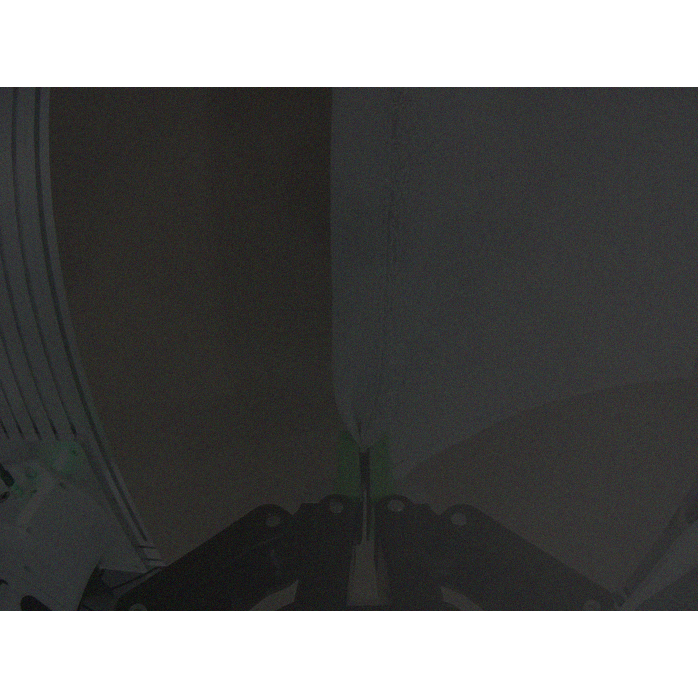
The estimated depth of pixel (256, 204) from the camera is 6 in.
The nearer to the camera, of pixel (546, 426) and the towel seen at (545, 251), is the towel seen at (545, 251).
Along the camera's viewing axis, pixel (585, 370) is 8 in out.
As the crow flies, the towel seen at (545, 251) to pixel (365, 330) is 4 in.
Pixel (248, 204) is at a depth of 6 in.
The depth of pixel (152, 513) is 9 in.
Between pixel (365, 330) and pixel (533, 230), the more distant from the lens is pixel (533, 230).
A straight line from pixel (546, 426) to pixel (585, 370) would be 2 in long.
